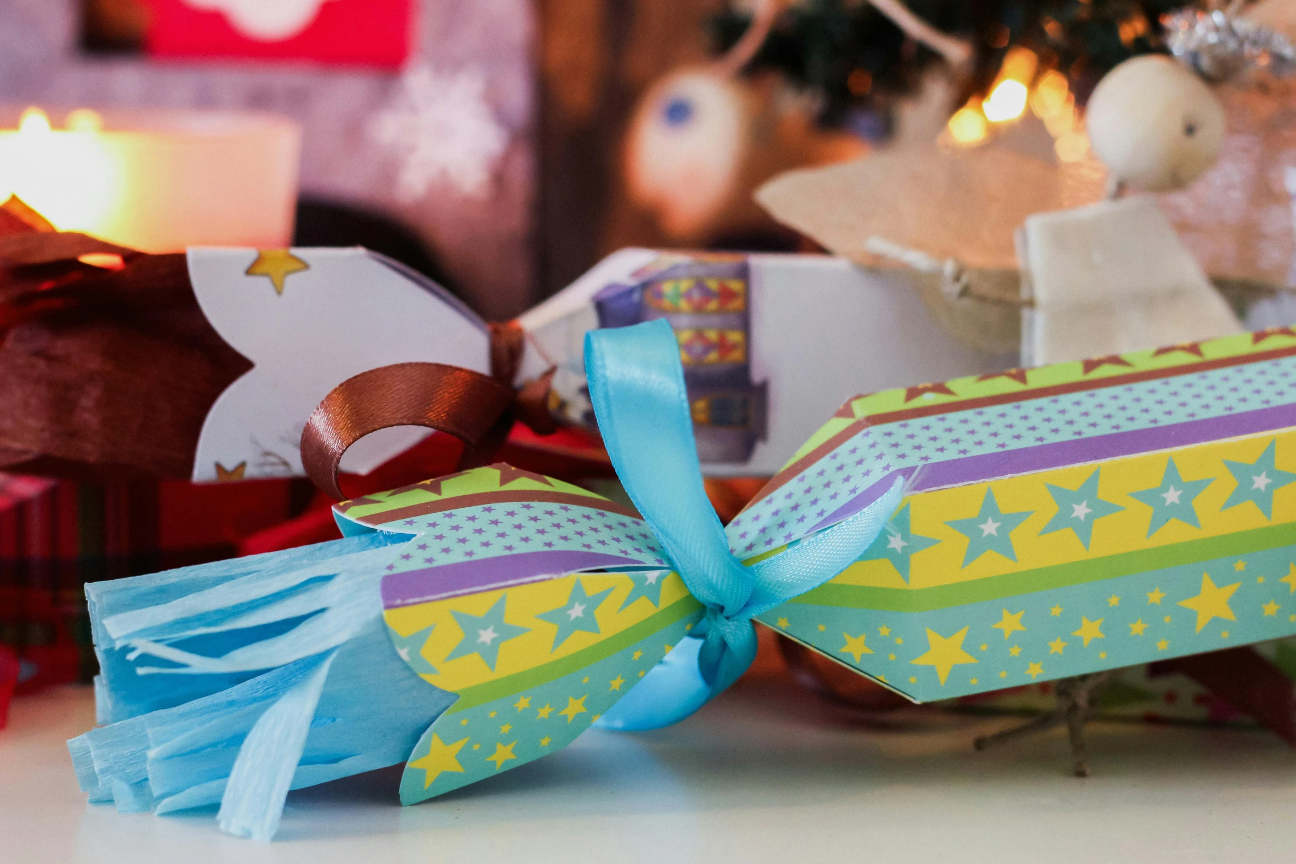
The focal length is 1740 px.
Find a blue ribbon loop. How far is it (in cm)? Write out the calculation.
Position in the image: (694, 522)
Endpoints: (631, 328), (744, 670)
Span in the image = √((744 - 631)² + (670 - 328)²) = 360 px
Physical span ≈ 5.9 cm
Depth = focal length · physical span / span in the image = 1740 · 5.9 / 360 = 28.5 cm
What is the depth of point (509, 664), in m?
0.268
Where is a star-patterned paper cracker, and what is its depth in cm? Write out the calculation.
Position in the image: (519, 612)
Endpoints: (511, 767), (521, 472)
Span in the image = √((521 - 511)² + (767 - 472)²) = 295 px
Physical span ≈ 4.6 cm
Depth = focal length · physical span / span in the image = 1740 · 4.6 / 295 = 27.1 cm
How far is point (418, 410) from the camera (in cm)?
30.1
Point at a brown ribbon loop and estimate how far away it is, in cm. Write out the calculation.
Position in the image: (429, 407)
Endpoints: (302, 435), (551, 379)
Span in the image = √((551 - 302)² + (435 - 379)²) = 255 px
Physical span ≈ 4.5 cm
Depth = focal length · physical span / span in the image = 1740 · 4.5 / 255 = 30.7 cm
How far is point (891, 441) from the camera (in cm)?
28.9
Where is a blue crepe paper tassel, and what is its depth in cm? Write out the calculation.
Position in the image: (248, 683)
Endpoints: (69, 742), (390, 642)
Span in the image = √((390 - 69)² + (742 - 642)²) = 336 px
Physical span ≈ 5.2 cm
Depth = focal length · physical span / span in the image = 1740 · 5.2 / 336 = 26.9 cm
